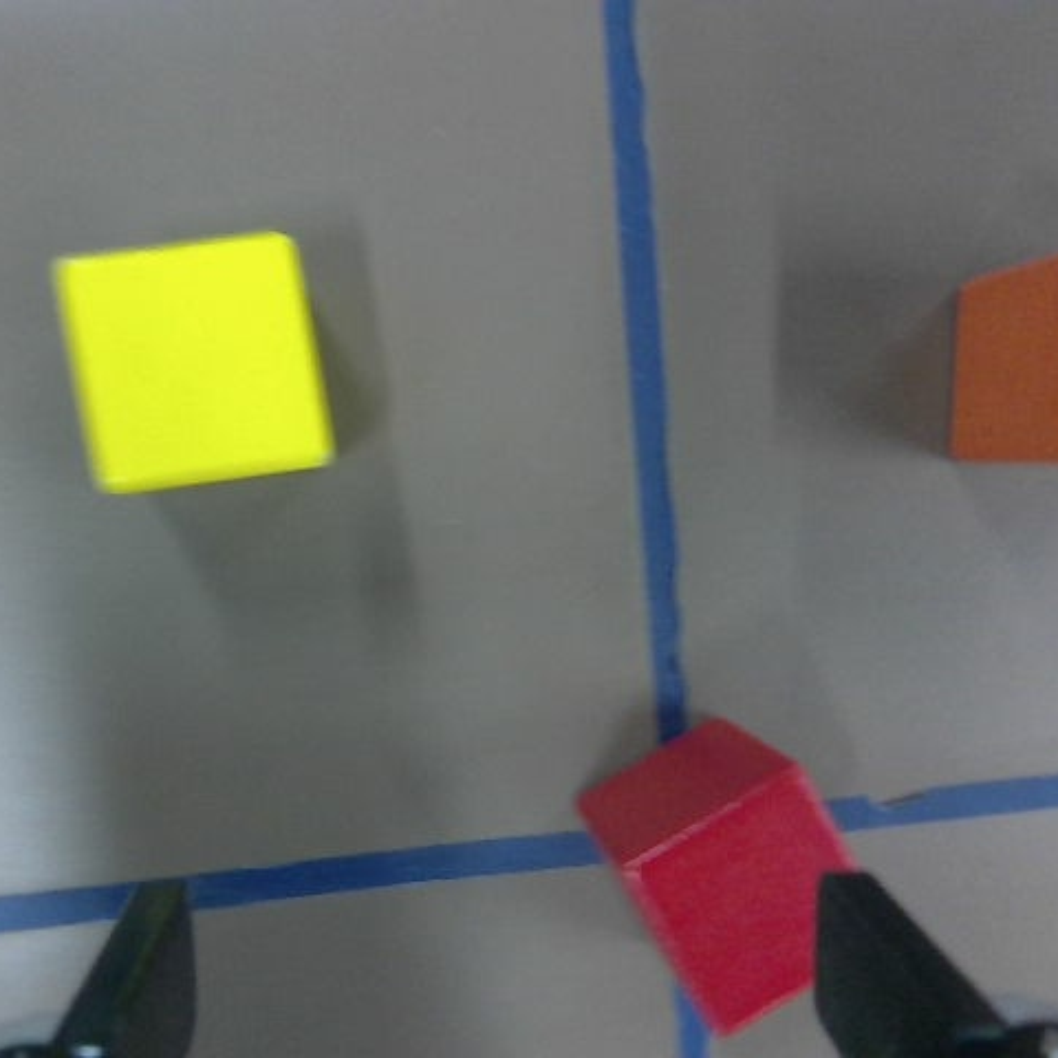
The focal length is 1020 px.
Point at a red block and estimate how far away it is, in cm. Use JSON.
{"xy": [721, 838], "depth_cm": 23.2}
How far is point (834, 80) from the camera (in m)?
0.267
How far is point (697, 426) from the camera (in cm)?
27.2
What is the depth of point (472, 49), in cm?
26.0
